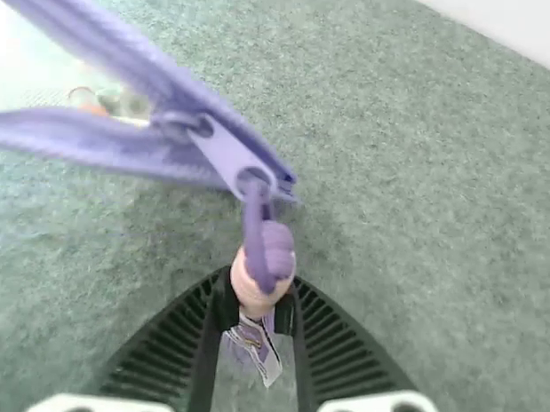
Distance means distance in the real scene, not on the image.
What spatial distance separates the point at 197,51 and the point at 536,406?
0.353m

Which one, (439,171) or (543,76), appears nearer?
(439,171)

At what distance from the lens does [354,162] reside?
305 mm

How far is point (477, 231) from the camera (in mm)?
284

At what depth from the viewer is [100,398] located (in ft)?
0.240

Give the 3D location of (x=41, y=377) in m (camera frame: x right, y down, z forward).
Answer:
(-0.125, 0.092, 0.218)

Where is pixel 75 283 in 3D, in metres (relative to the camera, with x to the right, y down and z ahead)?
(-0.119, 0.047, 0.244)

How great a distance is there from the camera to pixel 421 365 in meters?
0.236

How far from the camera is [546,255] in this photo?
279 millimetres

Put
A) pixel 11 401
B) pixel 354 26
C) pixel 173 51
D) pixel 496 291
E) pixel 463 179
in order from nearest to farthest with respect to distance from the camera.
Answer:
pixel 11 401 < pixel 496 291 < pixel 463 179 < pixel 173 51 < pixel 354 26

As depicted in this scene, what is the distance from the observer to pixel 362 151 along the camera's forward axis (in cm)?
31.0

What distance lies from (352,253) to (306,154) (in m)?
0.085

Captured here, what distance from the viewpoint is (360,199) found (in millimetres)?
289

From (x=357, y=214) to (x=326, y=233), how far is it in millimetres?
28

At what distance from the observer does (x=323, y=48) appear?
0.364 m

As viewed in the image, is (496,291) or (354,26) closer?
(496,291)

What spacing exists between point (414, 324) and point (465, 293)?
4.3cm
